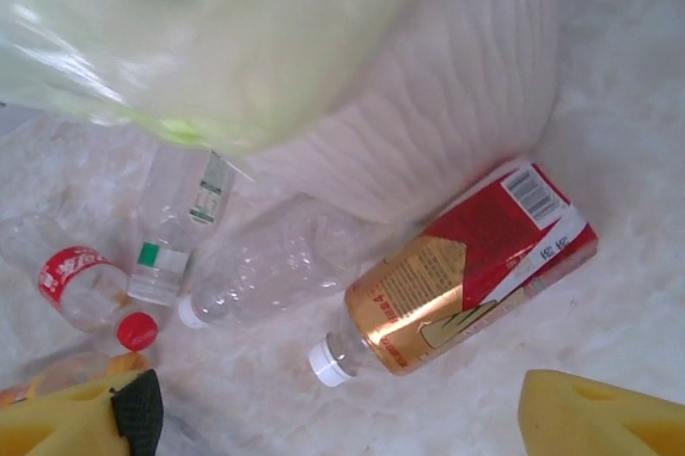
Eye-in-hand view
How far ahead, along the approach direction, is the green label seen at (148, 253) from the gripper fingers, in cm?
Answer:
27.2
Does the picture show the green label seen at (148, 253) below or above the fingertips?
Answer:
above
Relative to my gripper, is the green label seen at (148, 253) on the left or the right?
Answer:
left
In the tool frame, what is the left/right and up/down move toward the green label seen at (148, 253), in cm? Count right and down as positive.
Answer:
-15.7, 12.7
